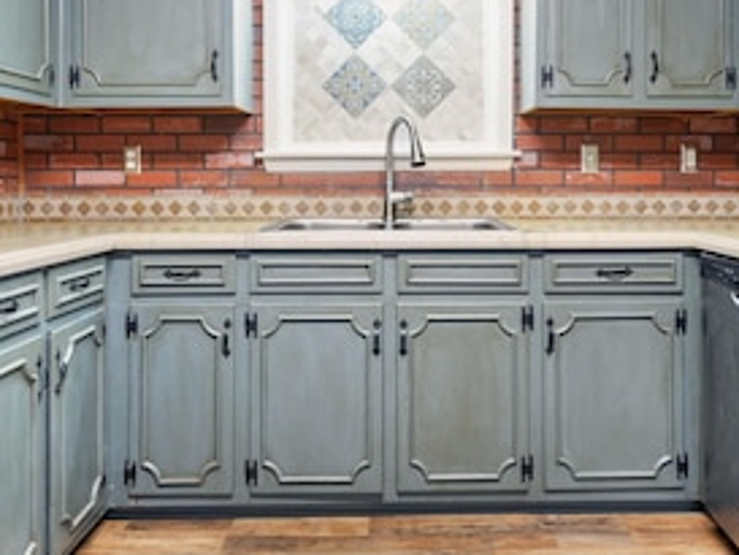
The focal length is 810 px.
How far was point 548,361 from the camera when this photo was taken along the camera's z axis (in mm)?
2576

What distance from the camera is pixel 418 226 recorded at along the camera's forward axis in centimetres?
296

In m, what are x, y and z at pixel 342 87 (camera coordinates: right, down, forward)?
(-0.10, -0.73, 3.05)

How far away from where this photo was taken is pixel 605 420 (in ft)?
8.52

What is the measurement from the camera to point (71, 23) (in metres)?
2.79

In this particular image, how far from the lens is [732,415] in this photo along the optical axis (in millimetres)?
2275

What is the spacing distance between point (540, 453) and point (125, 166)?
183 centimetres

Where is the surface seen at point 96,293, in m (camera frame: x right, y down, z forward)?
(-0.79, 0.03, 2.48)

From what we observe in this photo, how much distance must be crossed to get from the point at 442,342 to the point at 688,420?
818 millimetres

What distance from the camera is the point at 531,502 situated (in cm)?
265

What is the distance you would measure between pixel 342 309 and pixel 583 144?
3.92ft

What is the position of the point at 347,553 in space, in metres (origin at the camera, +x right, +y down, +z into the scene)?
(-0.05, 0.77, 2.44)

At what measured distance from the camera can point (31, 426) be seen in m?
2.15

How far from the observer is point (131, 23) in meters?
2.80

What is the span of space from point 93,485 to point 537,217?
1755 mm

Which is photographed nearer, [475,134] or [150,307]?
[150,307]

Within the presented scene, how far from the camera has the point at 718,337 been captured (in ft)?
7.68

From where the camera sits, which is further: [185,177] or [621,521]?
[185,177]

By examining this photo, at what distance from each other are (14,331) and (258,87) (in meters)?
1.40

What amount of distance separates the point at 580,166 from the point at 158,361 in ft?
5.50
